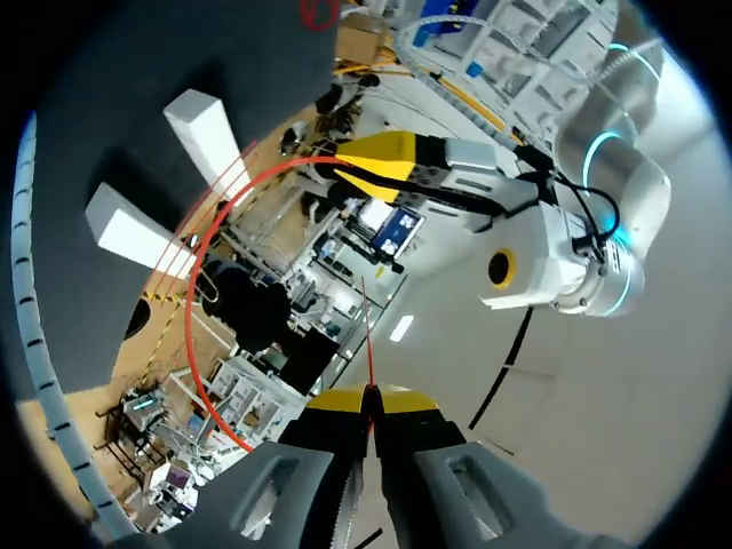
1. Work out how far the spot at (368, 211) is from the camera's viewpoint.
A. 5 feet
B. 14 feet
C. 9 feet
C
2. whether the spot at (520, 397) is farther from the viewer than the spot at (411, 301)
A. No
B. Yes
A
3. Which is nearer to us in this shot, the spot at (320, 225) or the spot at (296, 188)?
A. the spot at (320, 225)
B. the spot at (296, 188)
A
